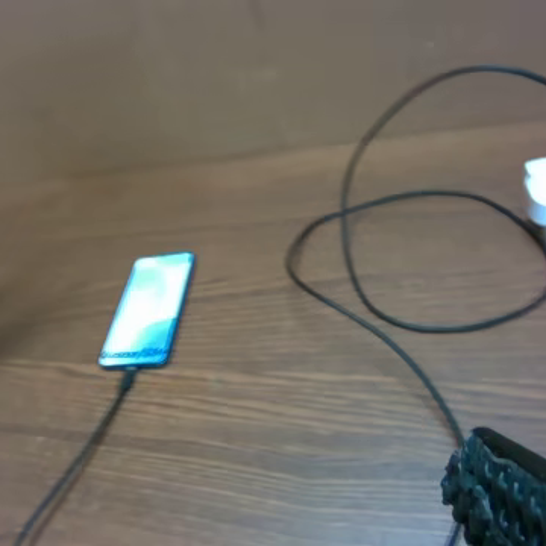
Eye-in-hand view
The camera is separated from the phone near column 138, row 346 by 495 mm.
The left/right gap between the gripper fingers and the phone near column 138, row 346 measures 87 mm left.
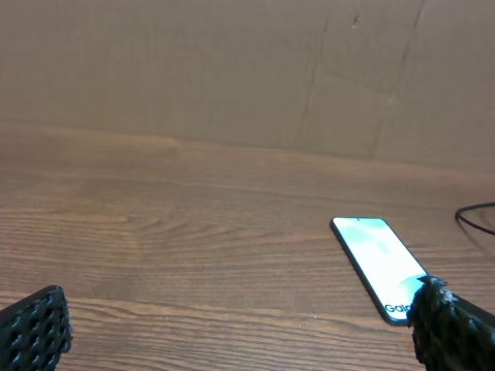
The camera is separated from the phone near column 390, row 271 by 357 mm.
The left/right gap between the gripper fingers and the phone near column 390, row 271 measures 170 mm right.
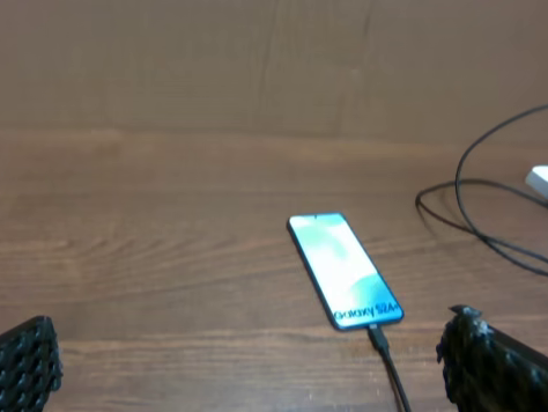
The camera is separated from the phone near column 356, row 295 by 382 mm.
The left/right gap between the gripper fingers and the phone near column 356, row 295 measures 119 mm right.
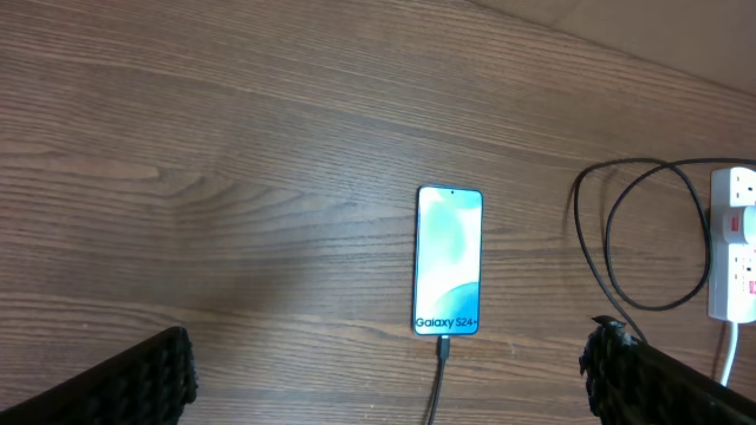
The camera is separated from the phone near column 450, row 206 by 415 mm.
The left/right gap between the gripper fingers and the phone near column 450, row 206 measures 78 mm right.
